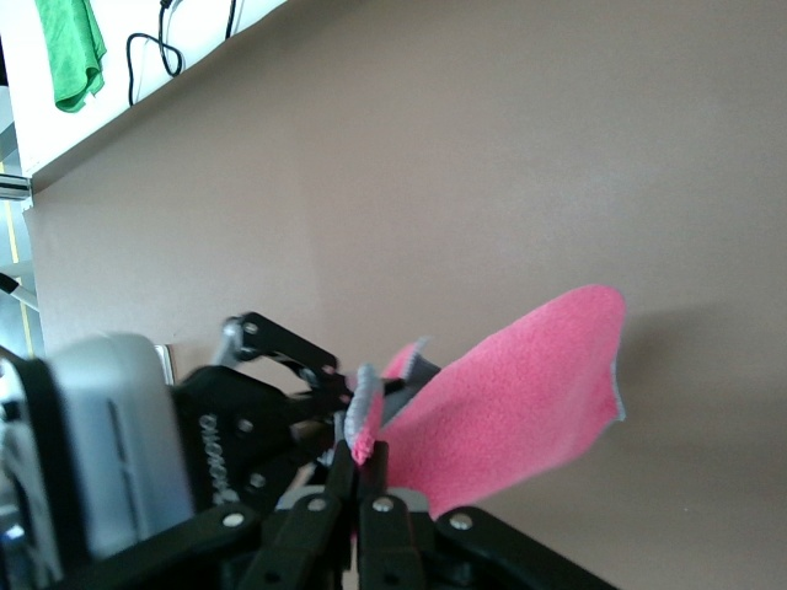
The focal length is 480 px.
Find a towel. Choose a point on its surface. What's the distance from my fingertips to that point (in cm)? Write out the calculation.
Where the fingertips would meet: pixel (365, 470), depth ≈ 16.4 cm
Towel: pixel (525, 402), depth ≈ 20.3 cm
Ahead = object depth - fingertip depth = 20.3 - 16.4 = 3.9 cm
Right of the fingertips ≈ 6.6 cm
Down from the fingertips ≈ -1.4 cm
Straight-line distance = √(ahead² + right² + down²) = √(3.9² + 6.6² + (-1.4)²) = 7.8 cm
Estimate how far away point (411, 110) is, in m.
0.537
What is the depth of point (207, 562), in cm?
9.9
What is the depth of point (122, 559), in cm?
9.6
